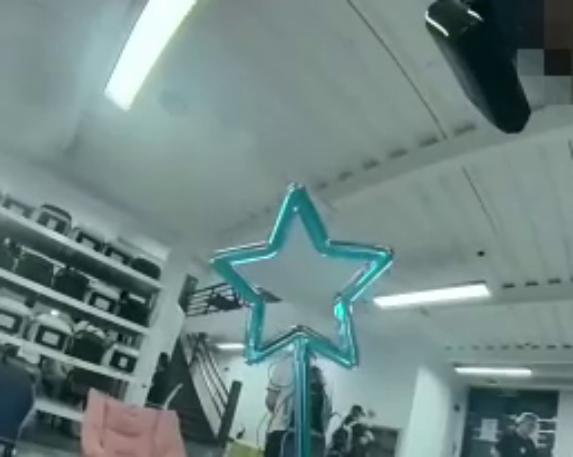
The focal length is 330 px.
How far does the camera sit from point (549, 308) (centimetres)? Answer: 329.8 cm.
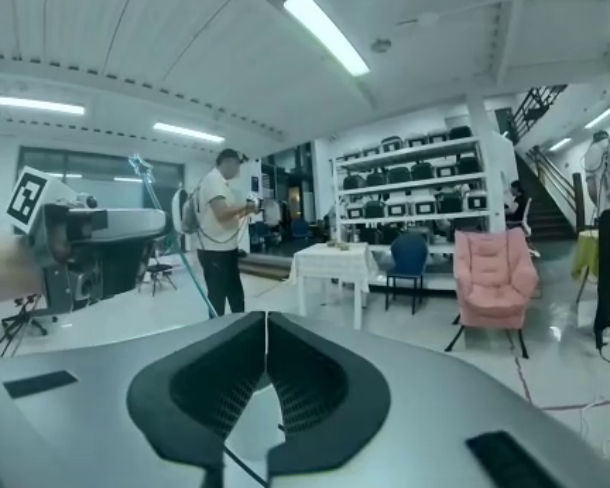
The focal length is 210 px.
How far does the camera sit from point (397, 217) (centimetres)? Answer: 270.7 cm.
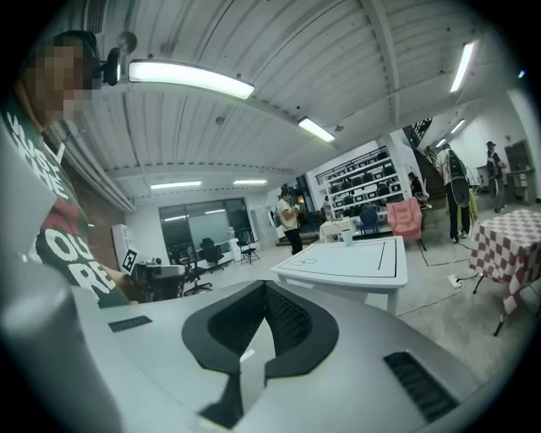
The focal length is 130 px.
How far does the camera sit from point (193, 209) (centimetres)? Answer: 453.9 cm.
